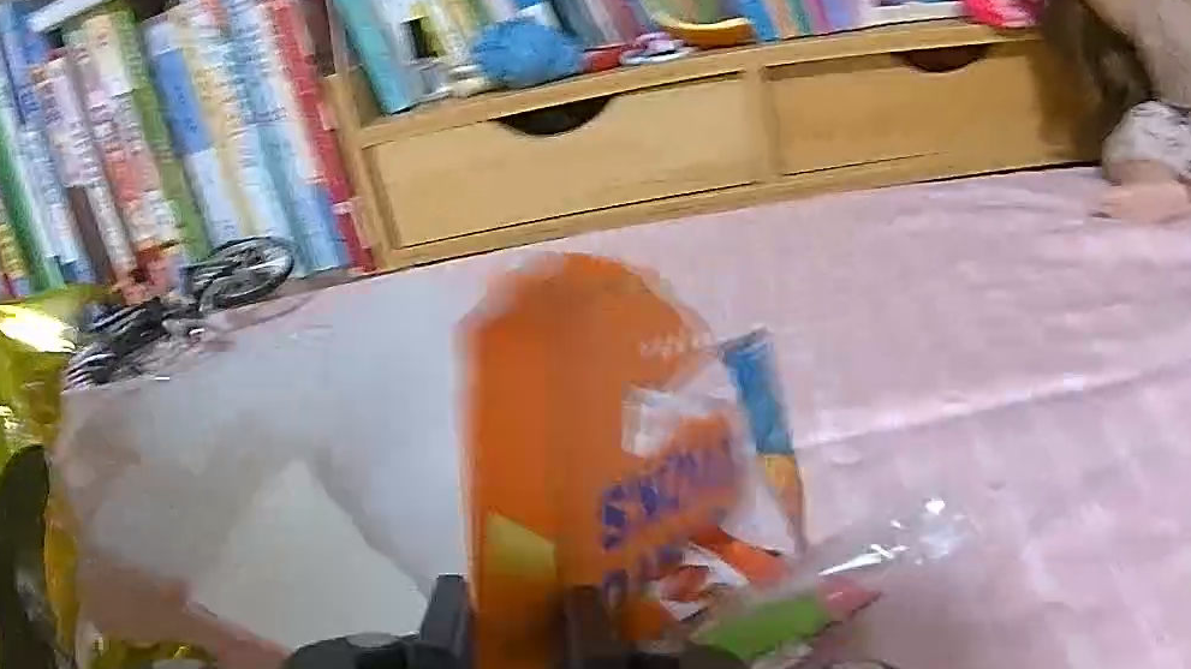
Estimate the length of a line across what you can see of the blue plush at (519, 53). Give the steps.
True span ~ 6.0 cm
Opposite edges: (477, 65), (571, 39)
Span in the image = sqrt((571 - 477)**2 + (65 - 39)**2) = 98 px
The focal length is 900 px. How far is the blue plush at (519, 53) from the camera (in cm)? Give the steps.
Depth = focal length * true span / span in the image = 900 * 6.0 / 98 = 55.1 cm
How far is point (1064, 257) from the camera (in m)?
0.331
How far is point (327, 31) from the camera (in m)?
0.529
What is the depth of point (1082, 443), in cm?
22.4
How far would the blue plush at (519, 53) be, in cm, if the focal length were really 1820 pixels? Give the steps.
Depth = focal length * true span / span in the image = 1820 * 6.0 / 98 = 111.4 cm
